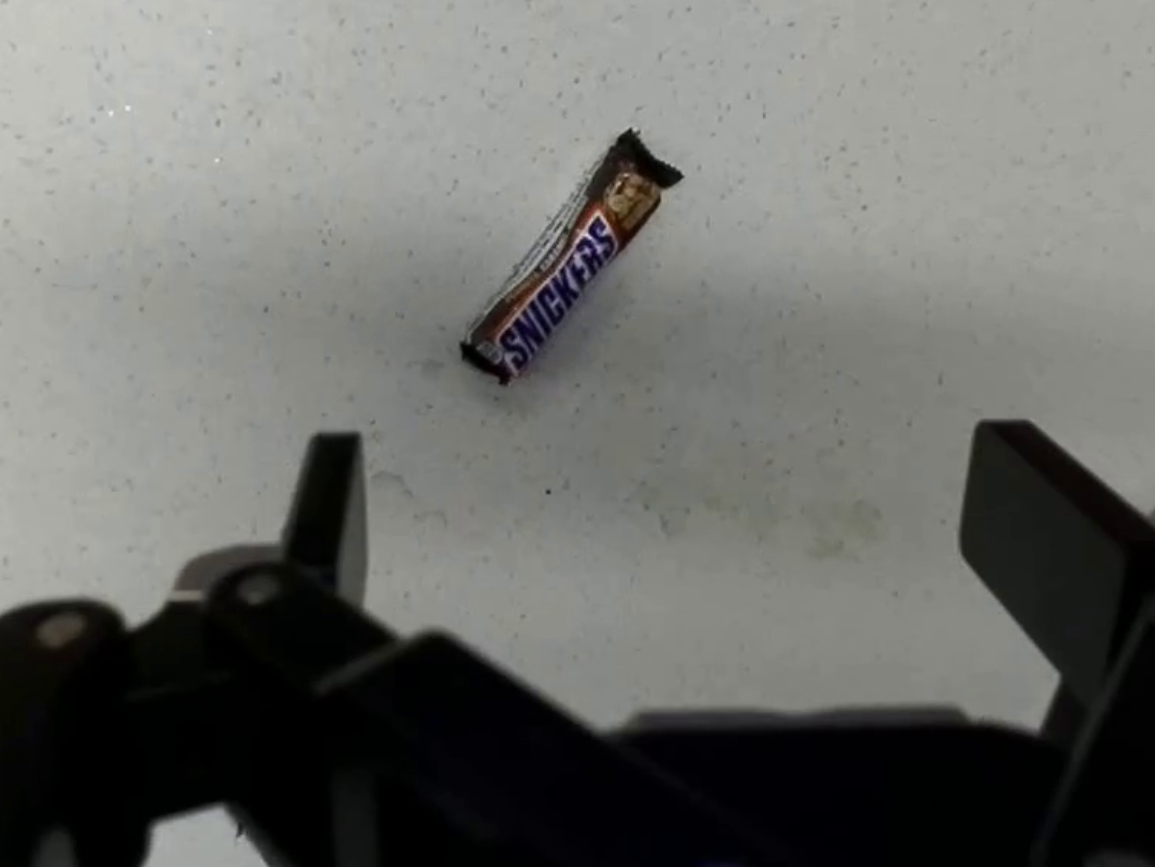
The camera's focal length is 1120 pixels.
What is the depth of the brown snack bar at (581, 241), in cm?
48.9
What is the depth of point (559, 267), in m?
0.488
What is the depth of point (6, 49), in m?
0.450
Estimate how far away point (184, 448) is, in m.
0.520
